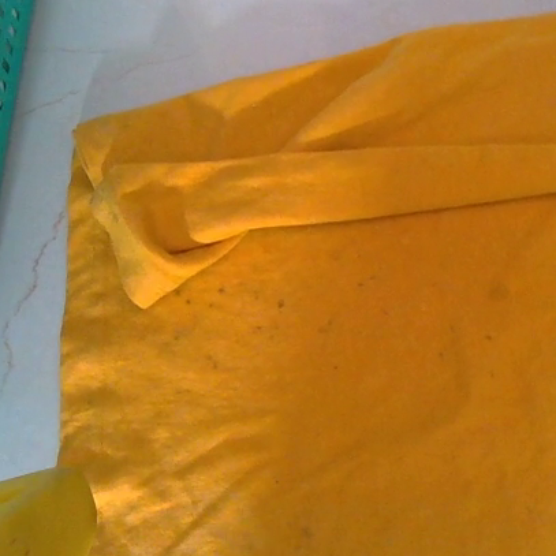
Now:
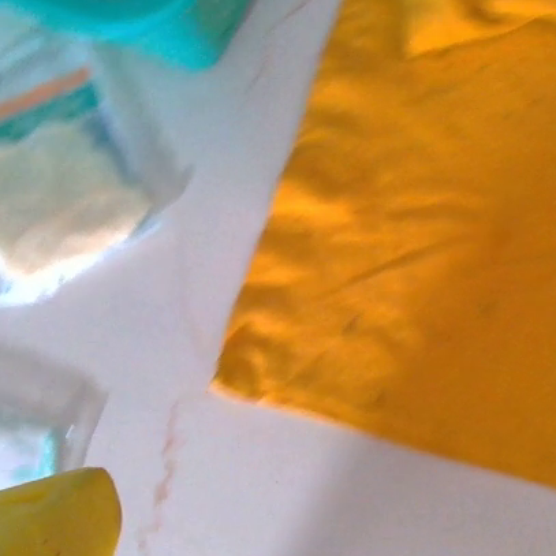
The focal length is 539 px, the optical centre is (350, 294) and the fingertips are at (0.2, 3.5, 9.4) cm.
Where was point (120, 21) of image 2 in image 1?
out of view
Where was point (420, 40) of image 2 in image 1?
[142, 296]
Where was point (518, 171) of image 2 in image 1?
[286, 380]
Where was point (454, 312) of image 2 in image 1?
[272, 550]
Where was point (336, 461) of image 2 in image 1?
out of view
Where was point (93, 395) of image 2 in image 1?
out of view
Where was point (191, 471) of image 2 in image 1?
out of view
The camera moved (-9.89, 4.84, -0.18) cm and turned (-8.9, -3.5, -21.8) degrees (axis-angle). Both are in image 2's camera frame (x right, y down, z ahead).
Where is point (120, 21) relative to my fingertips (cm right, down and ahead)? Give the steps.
Match in image 1: out of view, so can't triangulate
Depth ≈ 16.4 cm
Right of the camera = (x - centre x) · depth / focal length = (120 - 350) · 16.4 / 539 = -7.0 cm
Down from the camera = (y - centre y) · depth / focal length = (21 - 294) · 16.4 / 539 = -8.3 cm
From the fingertips = (right, down, depth) - fingertips = (-7.0, -8.3, 16.4) - (0.2, 3.5, 9.4) = (-7.2, -11.8, 7.0) cm
Between the fingers? no
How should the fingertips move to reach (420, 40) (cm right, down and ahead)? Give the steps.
Match in image 1: (142, 296)
Lens distortion: small
Corrected for the turn = (142, 296) rotated by (8.9, 3.5, 21.8) degrees = (204, 143)
Disparity in x = 204 - 420 = -216 px
Pixels from centre = 204 - 350 = -146 px
Depth = (focal length · move right - pixels from centre · move ahead) / disparity = (539 · (-9.89) - (-146) · (-0.18)) / (-216) = (-5330.71 - 26.28) / (-216) = -5356.99 / (-216) = 24.8 cm
Right of the camera = (x - centre x) · depth / focal length = (420 - 350) · 24.8 / 539 = 3.2 cm
Down from the camera = (y - centre y) · depth / focal length = (40 - 294) · 24.8 / 539 = -11.7 cm
From the fingertips = (right, down, depth) - fingertips = (3.2, -11.7, 24.8) - (0.2, 3.5, 9.4) = (3.0, -15.2, 15.4) cm
Between the fingers? no
